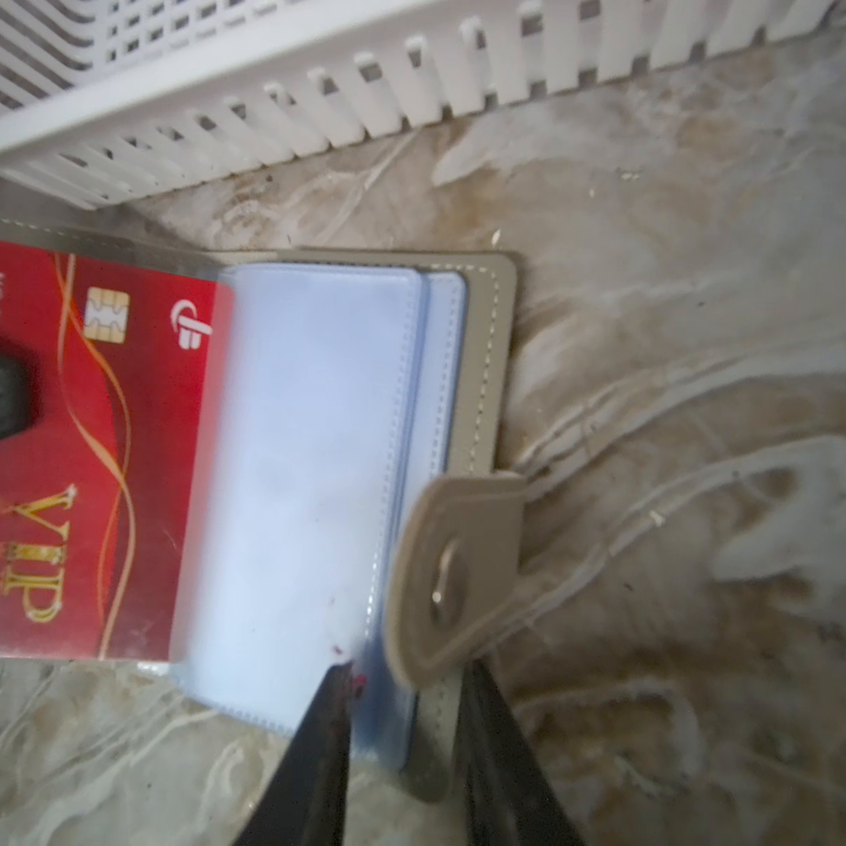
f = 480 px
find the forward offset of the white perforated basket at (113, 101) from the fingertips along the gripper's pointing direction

4.4 centimeters

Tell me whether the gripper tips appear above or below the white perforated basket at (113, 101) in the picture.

below

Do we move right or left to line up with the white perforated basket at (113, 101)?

left

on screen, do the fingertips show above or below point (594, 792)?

above

